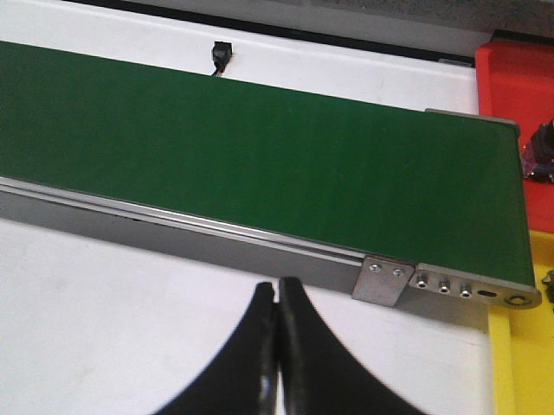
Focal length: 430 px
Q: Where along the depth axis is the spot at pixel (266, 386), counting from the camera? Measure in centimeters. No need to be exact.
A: 7 centimeters, roughly.
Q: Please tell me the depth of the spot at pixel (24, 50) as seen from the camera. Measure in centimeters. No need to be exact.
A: I'd estimate 41 centimeters.
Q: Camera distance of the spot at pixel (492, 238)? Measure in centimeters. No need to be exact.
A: The camera is 30 centimeters from the spot at pixel (492, 238).
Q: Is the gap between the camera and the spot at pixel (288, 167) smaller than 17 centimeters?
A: no
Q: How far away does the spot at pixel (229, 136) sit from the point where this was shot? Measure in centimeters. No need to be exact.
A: I'd estimate 35 centimeters.
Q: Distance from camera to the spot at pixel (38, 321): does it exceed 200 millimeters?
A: yes
